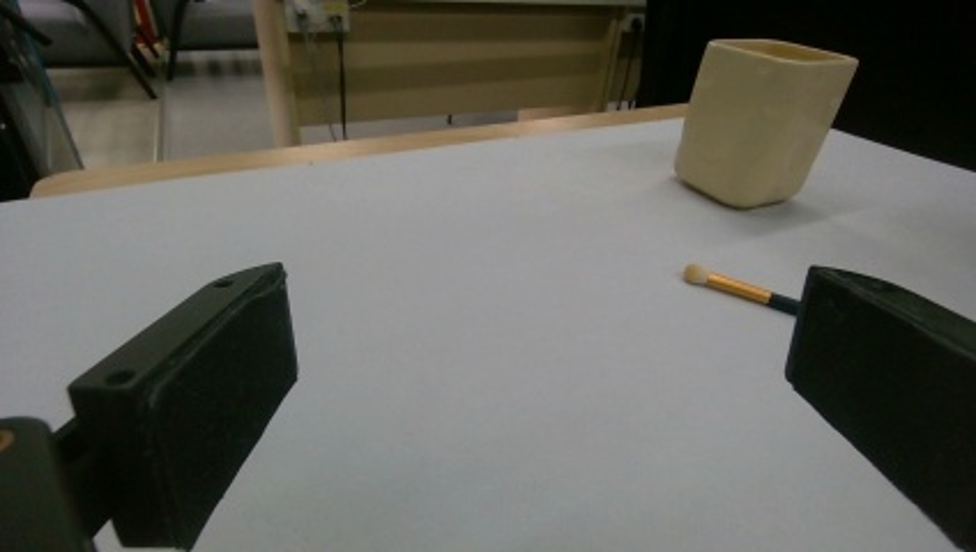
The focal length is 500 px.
Operator: What is the depth value of the brush, in meters? Reply in plain English.
Robot: The brush sits 0.292 meters from the camera.
Operator: I'm about to grab the cup. How wide is it, in meters? Reply in plain English.
Robot: Width-wise, the cup comes in at 0.101 meters.
Operator: I want to know how far the cup is from the camera. [meters] Reply in plain English.
Robot: Relative to the camera, the cup sits at a depth of 0.334 meters.
